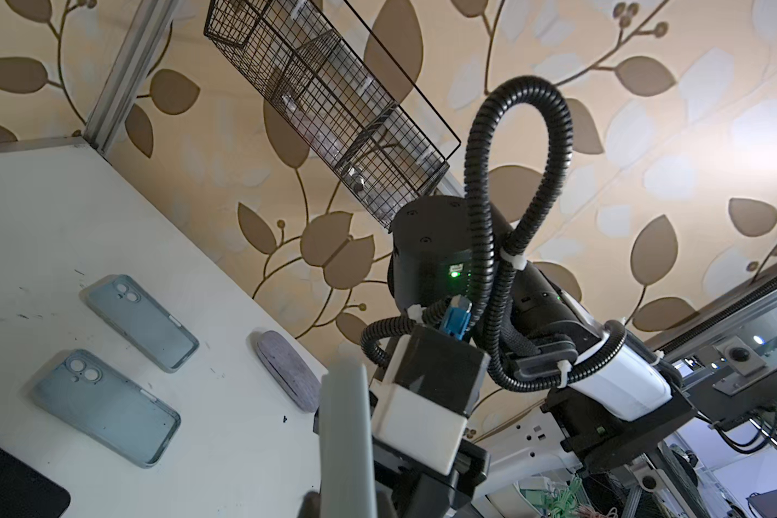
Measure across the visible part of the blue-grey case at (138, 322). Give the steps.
Physical size ≈ 6.9 cm
Edges: (125, 337), (157, 302)
Size in pixels = √((157 - 125)² + (337 - 302)²) = 47 px
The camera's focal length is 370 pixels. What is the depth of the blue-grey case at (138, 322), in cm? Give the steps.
Distance = focal length × physical size / size in pixels = 370 × 6.9 / 47 = 54.3 cm
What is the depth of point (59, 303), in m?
0.459
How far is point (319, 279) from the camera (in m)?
0.771
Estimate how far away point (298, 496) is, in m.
0.538
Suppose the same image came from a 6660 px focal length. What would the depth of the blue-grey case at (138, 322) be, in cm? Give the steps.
Distance = focal length × physical size / size in pixels = 6660 × 6.9 / 47 = 977.7 cm
